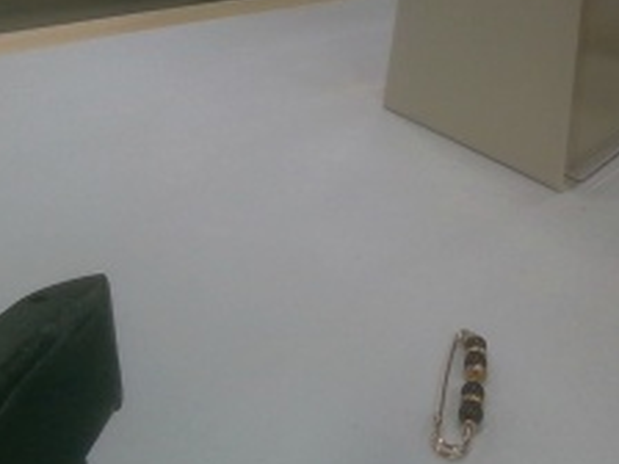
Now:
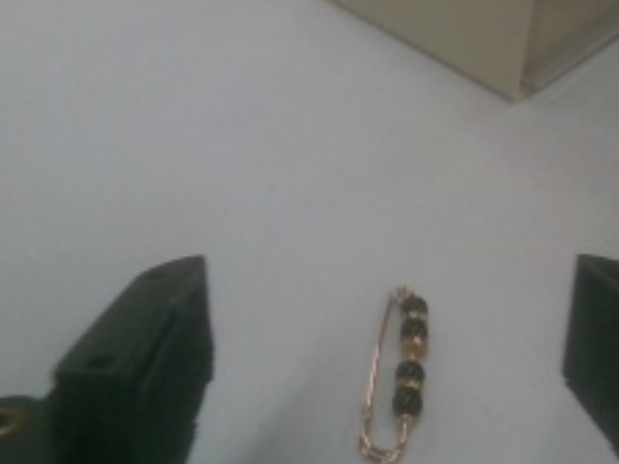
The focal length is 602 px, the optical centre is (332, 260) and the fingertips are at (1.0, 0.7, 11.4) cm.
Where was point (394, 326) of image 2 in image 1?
[459, 358]
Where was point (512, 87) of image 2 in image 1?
[557, 179]
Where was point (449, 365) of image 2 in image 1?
[508, 390]
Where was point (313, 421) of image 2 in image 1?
[387, 425]
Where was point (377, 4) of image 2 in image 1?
[440, 116]
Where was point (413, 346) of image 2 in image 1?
[474, 371]
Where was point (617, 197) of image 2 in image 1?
out of view
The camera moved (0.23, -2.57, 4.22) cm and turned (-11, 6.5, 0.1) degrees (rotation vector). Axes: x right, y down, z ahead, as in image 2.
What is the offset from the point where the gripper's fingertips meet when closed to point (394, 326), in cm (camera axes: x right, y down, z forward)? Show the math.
Same point in image 1: (459, 358)
Lens distortion: small
Corrected for the turn = (459, 358) rotated by (11, -6.5, -0.1) degrees = (388, 241)
Disparity in y = 241 - 326 = -85 px
Pixels from centre = 241 - 260 = -19 px
Depth = (focal length * move down - pixels from centre * move ahead) / disparity = (602 * (-2.57) - (-19) * 4.22) / (-85) = (-1547.14 - (-80.18)) / (-85) = -1466.96 / (-85) = 17.3 cm
Right of the camera = (x - centre x) * depth / focal length = (394 - 332) * 17.3 / 602 = 1.8 cm
Down from the camera = (y - centre y) * depth / focal length = (326 - 260) * 17.3 / 602 = 1.9 cm
Offset = (right, down, depth) - fingertips = (1.8, 1.9, 17.3) - (1.0, 0.7, 11.4) = (0.8, 1.2, 5.9) cm
Would the fingertips close on that exact spot? no
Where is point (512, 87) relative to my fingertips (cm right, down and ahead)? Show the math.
Same point in image 1: (557, 179)
Lens distortion: small
Corrected for the turn = (557, 179) rotated by (11, -6.5, -0.1) degrees = (490, 61)
Disparity in y = 61 - 87 = -26 px
Pixels from centre = 61 - 260 = -199 px
Depth = (focal length * move down - pixels from centre * move ahead) / disparity = (602 * (-2.57) - (-199) * 4.22) / (-26) = (-1547.14 - (-839.78)) / (-26) = -707.36 / (-26) = 27.2 cm
Right of the camera = (x - centre x) * depth / focal length = (512 - 332) * 27.2 / 602 = 8.1 cm
Down from the camera = (y - centre y) * depth / focal length = (87 - 260) * 27.2 / 602 = -7.8 cm
Offset = (right, down, depth) - fingertips = (8.1, -7.8, 27.2) - (1.0, 0.7, 11.4) = (7.1, -8.5, 15.8) cm
Would the fingertips close on that exact spot? no
